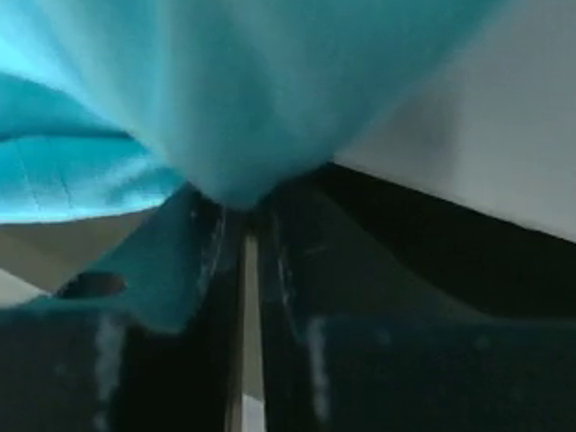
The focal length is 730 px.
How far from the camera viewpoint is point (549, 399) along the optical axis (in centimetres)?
3.8

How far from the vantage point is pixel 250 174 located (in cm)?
11.4

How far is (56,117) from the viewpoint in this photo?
13.9 cm

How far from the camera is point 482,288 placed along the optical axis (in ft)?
0.358

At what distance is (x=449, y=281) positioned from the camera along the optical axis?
0.112 m

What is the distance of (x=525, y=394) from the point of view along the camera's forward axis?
0.125ft

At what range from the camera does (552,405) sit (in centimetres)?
3.8
